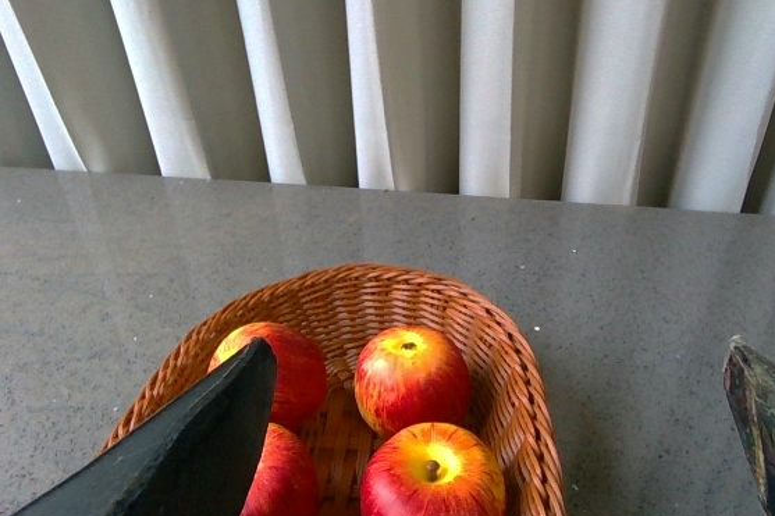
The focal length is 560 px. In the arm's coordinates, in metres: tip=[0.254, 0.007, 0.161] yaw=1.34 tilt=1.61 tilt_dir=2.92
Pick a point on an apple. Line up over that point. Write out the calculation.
Apple: at (432, 491)
Spot straight below the gripper: below the image
Offset right in the image ≈ -0.011 m
Offset up in the image ≈ 0.090 m
Image right, in the arm's axes = (cos(yaw), sin(yaw)) = (cos(1.34), sin(1.34)) = (0.229, 0.973)
Image up, in the arm's axes = (-sin(yaw), cos(yaw)) = (-0.973, 0.229)
Move = offset right × image right + offset up × image up = -0.011 × (0.229, 0.973) + 0.090 × (-0.973, 0.229) = (-0.090, 0.010) m
Goal = tip + move = (0.254, 0.007) + (-0.090, 0.010) = (0.164, 0.017) m
Length of the move = √((-0.090)² + 0.010²) = 0.091 m
Lined up before the move (within 0.02 m)? 0.091 ≥ 0.02, so no
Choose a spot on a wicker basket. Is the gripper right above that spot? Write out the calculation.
Wicker basket: at (341, 303)
Spot straight below the gripper: below the image
Offset right in the image ≈ -0.084 m
Offset up in the image ≈ 0.275 m
Image right, in the arm's axes = (cos(yaw), sin(yaw)) = (cos(1.34), sin(1.34)) = (0.229, 0.973)
Image up, in the arm's axes = (-sin(yaw), cos(yaw)) = (-0.973, 0.229)
Move = offset right × image right + offset up × image up = -0.084 × (0.229, 0.973) + 0.275 × (-0.973, 0.229) = (-0.287, -0.019) m
Goal = tip + move = (0.254, 0.007) + (-0.287, -0.019) = (-0.033, -0.012) m
Length of the move = √((-0.287)² + (-0.019)²) = 0.288 m
Lined up (within 0.02 m)? 0.288 ≥ 0.02, so no
